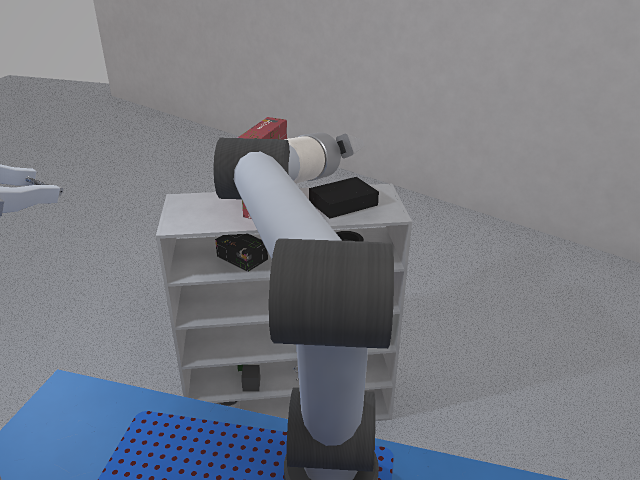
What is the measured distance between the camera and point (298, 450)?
587mm

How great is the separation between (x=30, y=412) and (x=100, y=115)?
4.291m

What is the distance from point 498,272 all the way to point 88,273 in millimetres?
1951

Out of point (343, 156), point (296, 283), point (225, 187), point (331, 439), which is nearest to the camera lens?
point (296, 283)

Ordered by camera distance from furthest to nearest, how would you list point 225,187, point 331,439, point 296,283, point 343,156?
1. point 343,156
2. point 225,187
3. point 331,439
4. point 296,283

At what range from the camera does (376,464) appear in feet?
2.150

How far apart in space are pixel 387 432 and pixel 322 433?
139.0 centimetres

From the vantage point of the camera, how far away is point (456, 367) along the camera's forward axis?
212.6cm

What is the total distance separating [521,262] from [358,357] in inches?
97.02

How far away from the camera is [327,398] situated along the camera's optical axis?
1.682ft

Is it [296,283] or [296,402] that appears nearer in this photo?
[296,283]

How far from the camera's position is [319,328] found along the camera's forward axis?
0.420 m

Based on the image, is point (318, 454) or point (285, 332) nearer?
point (285, 332)

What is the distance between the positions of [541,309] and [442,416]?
2.635 feet

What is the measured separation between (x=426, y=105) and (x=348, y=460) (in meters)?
2.784

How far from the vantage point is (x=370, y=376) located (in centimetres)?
186.1

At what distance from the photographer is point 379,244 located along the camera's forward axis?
44.0 centimetres

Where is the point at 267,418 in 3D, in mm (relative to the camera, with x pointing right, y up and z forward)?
(-71, -241, 756)

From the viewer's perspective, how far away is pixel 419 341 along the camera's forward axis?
88.65 inches

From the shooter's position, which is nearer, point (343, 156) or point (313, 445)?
point (313, 445)

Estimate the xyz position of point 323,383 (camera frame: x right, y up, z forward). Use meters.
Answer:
(0.003, -0.127, 0.495)

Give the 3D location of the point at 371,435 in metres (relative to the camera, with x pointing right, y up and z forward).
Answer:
(0.054, -0.203, 0.582)

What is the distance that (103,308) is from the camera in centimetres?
242.7
